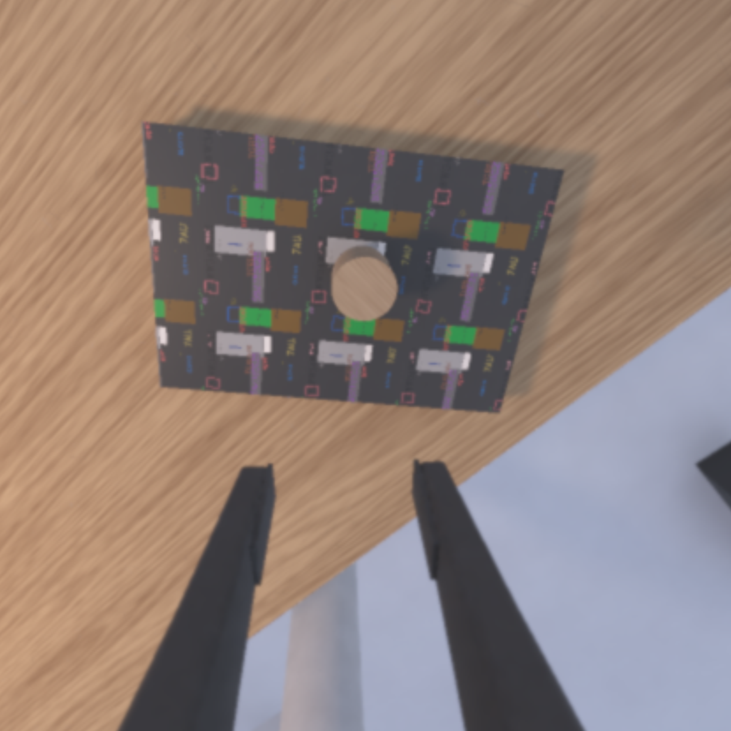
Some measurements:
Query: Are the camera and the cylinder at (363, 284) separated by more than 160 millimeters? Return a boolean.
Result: true
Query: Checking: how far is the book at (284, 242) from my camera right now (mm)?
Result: 222
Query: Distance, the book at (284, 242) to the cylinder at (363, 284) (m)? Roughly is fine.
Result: 0.05
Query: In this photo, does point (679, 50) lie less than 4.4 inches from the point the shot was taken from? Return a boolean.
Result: false
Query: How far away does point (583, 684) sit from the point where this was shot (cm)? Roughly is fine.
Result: 188
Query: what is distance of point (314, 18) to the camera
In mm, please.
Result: 203
